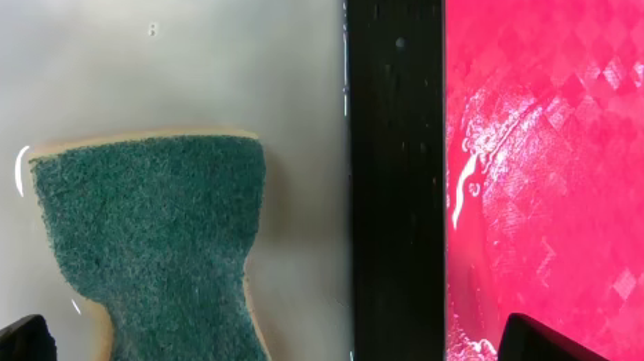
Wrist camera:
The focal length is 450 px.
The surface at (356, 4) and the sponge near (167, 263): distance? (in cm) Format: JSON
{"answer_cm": 9.8}
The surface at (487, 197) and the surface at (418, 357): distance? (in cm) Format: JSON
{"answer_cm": 7.8}
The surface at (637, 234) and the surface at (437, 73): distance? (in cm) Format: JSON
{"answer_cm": 16.5}
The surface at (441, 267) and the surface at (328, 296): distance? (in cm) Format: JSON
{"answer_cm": 4.5}
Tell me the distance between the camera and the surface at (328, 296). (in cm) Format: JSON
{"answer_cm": 15.2}
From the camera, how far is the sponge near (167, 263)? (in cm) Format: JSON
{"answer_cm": 10.6}
